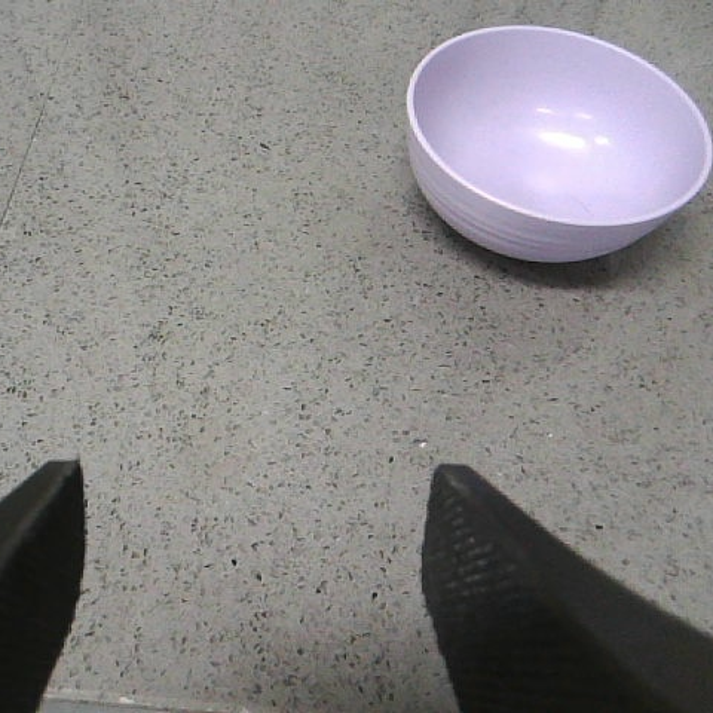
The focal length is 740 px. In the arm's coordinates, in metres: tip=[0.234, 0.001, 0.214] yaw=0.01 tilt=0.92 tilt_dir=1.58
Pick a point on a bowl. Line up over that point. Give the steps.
Bowl: at (559, 141)
Spot straight below the gripper: (246, 660)
Error right in the image ~ 0.155 m
Error up in the image ~ 0.247 m
Image right, in the arm's axes = (cos(yaw), sin(yaw)) = (cos(0.01), sin(0.01)) = (1.000, 0.010)
Image up, in the arm's axes = (-sin(yaw), cos(yaw)) = (-0.010, 1.000)
Move = error right * image right + error up * image up = 0.155 * (1.000, 0.010) + 0.247 * (-0.010, 1.000) = (0.153, 0.249) m
New position = tip + move = (0.234, 0.001) + (0.153, 0.249) = (0.387, 0.250) m
Length of the move = sqrt(0.153**2 + 0.249**2) = 0.292 m
Lined up to begin with (within 0.02 m)? 0.292 >= 0.02, so no
